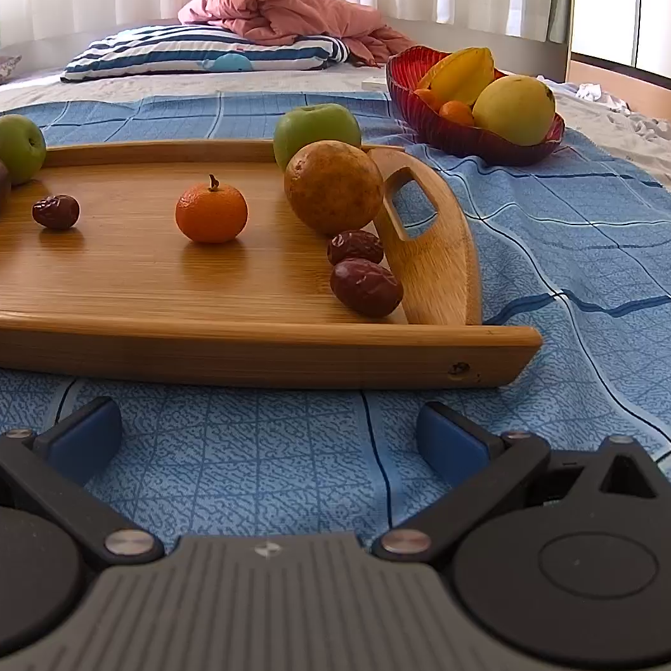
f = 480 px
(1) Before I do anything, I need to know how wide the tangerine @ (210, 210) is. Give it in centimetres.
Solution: 3.4cm
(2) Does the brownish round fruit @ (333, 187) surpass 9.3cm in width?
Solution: Nope
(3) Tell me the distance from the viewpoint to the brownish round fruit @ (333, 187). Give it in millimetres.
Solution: 224mm
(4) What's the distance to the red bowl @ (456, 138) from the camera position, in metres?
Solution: 0.416m
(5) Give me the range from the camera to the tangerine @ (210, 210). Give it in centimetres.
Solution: 22.8cm
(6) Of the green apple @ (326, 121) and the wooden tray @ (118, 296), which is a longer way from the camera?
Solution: The green apple
